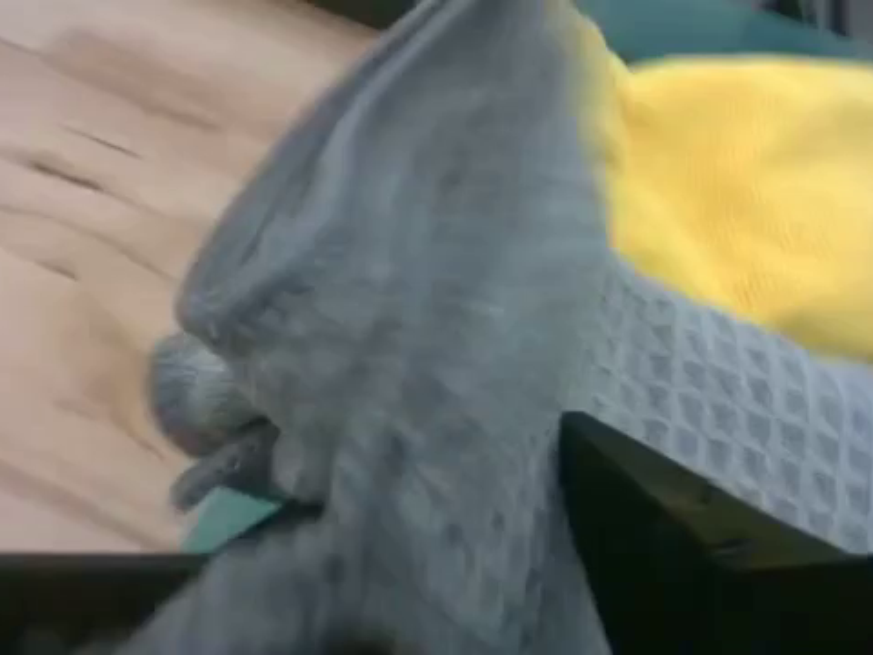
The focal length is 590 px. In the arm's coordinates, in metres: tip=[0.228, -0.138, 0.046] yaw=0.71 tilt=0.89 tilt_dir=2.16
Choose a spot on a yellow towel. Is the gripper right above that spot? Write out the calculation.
Yellow towel: at (777, 201)
Where the gripper would land: (492, 430)
Error right in the image ≈ 0.090 m
Error up in the image ≈ 0.078 m
Image right, in the arm's axes = (cos(yaw), sin(yaw)) = (cos(0.71), sin(0.71)) = (0.758, 0.652)
Image up, in the arm's axes = (-sin(yaw), cos(yaw)) = (-0.652, 0.758)
Move = error right × image right + error up × image up = 0.090 × (0.758, 0.652) + 0.078 × (-0.652, 0.758) = (0.017, 0.118) m
Target = tip + move = (0.228, -0.138) + (0.017, 0.118) = (0.245, -0.020) m
Length of the move = √(0.017² + 0.118²) = 0.119 m
Lined up (within 0.02 m)? 0.119 ≥ 0.02, so no
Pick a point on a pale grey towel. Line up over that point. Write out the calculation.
Pale grey towel: at (431, 273)
Where the gripper would land: (492, 430)
Error right in the image ≈ -0.013 m
Error up in the image ≈ 0.026 m
Image right, in the arm's axes = (cos(yaw), sin(yaw)) = (cos(0.71), sin(0.71)) = (0.758, 0.652)
Image up, in the arm's axes = (-sin(yaw), cos(yaw)) = (-0.652, 0.758)
Move = error right × image right + error up × image up = -0.013 × (0.758, 0.652) + 0.026 × (-0.652, 0.758) = (-0.027, 0.011) m
Target = tip + move = (0.228, -0.138) + (-0.027, 0.011) = (0.201, -0.127) m
Length of the move = √((-0.027)² + 0.011²) = 0.029 m
Lined up before moving (within 0.02 m)? 0.029 ≥ 0.02, so no
